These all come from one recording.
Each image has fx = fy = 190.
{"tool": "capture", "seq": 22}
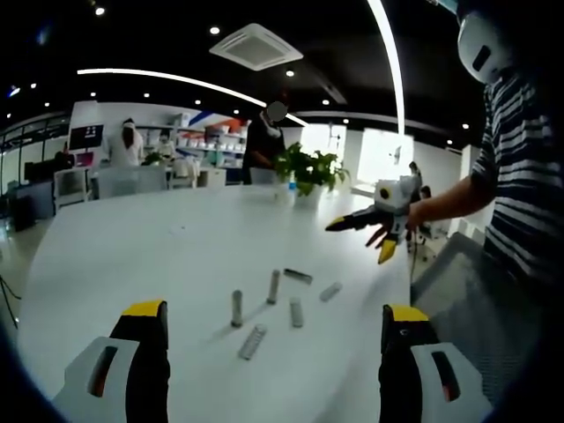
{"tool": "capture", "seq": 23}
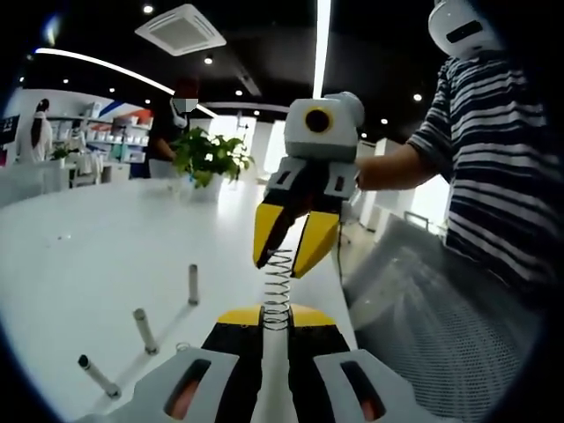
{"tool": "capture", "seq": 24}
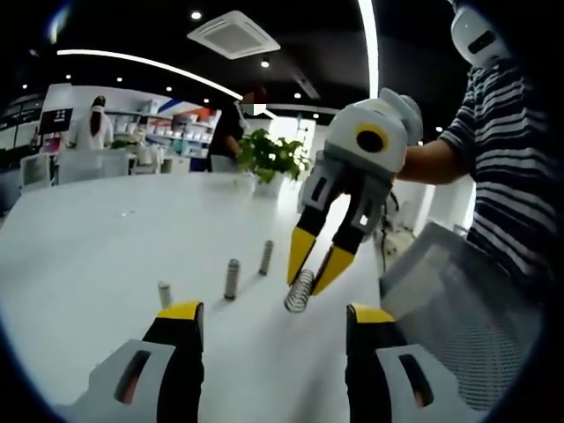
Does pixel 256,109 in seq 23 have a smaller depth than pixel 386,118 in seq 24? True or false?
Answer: false
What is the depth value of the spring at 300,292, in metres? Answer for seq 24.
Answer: 0.135 meters
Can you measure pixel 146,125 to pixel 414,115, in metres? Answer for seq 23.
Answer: 6.466 meters
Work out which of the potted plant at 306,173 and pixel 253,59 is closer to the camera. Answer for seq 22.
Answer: the potted plant at 306,173
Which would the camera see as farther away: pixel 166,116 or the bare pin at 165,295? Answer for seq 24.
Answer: pixel 166,116
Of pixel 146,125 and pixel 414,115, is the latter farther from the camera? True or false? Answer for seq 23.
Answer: false
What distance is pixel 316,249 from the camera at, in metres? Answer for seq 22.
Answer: 0.481 meters
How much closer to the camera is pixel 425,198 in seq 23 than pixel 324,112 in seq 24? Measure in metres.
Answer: 1.340 meters
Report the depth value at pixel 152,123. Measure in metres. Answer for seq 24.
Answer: 3.395 meters
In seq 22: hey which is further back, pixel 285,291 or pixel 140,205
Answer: pixel 140,205
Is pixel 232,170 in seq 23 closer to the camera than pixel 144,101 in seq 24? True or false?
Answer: true
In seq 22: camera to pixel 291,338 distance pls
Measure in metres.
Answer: 0.205 meters
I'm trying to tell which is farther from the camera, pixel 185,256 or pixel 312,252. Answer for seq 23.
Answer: pixel 185,256
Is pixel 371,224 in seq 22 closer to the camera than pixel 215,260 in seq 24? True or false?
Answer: false
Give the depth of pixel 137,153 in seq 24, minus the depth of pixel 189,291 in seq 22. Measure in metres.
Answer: 1.713 meters
